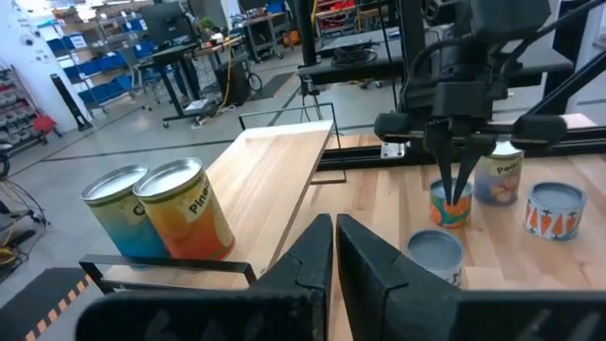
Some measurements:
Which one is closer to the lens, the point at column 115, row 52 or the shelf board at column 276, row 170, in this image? The shelf board at column 276, row 170
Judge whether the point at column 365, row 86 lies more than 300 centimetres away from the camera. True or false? True
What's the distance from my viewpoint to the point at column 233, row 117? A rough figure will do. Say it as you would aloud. Three hundred eighty-one centimetres
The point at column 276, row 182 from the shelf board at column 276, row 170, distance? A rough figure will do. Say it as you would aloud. Four centimetres
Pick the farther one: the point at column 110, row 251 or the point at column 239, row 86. The point at column 239, row 86
